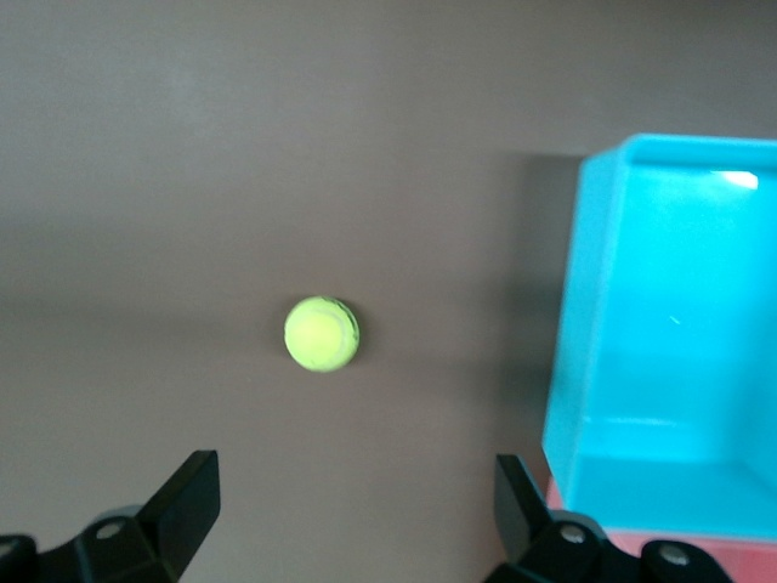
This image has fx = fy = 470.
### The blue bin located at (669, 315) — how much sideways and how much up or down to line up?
0.292 m right, 0.003 m up

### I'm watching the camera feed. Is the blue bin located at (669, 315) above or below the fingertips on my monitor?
above

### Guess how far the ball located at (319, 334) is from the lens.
around 0.418 m

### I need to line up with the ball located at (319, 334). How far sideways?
0.050 m left

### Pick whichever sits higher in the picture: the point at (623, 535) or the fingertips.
the fingertips

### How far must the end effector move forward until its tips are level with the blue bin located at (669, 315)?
around 0.303 m

